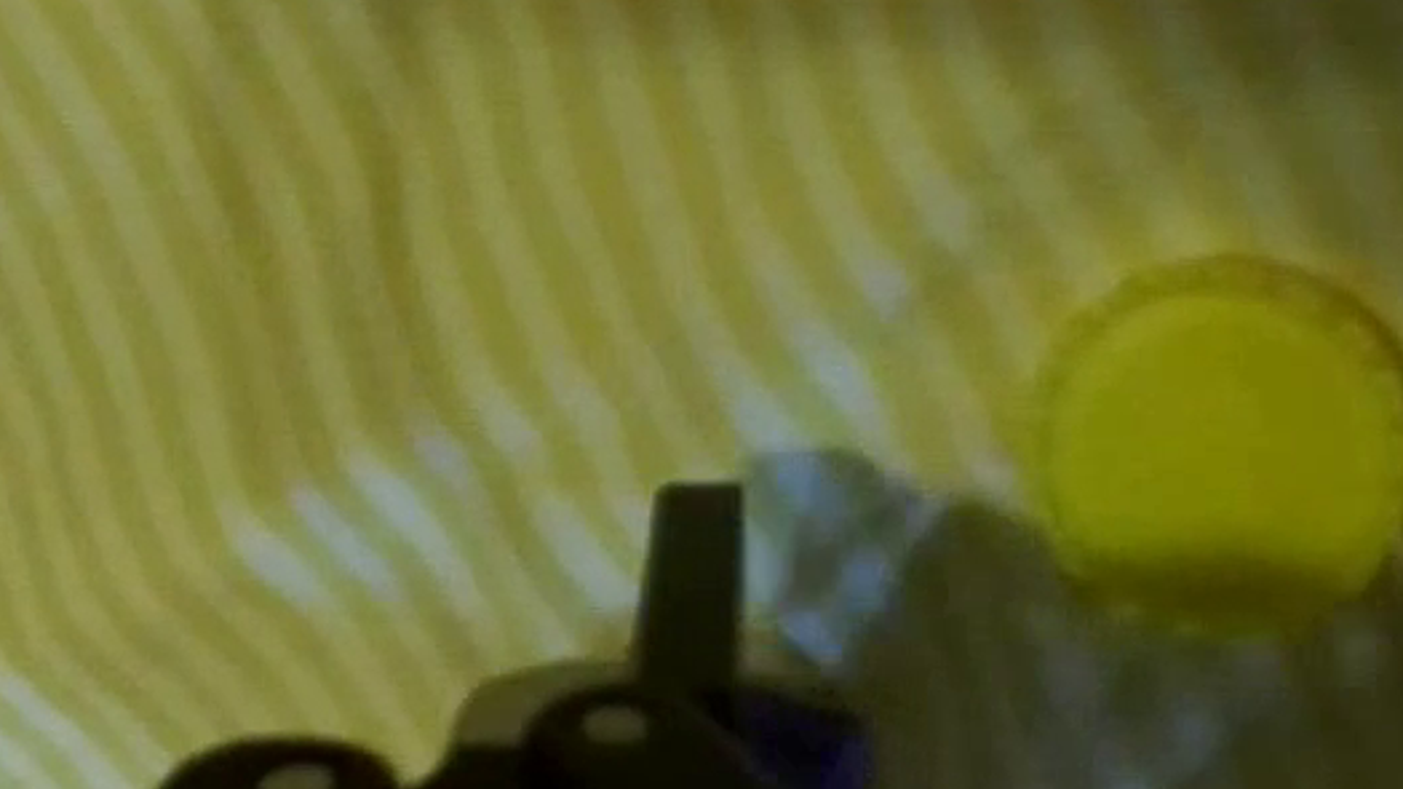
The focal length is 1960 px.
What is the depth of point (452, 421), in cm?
19.0
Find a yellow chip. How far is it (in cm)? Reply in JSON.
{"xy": [1222, 439], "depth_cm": 15.7}
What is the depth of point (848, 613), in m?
0.177
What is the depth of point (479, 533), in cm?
19.2
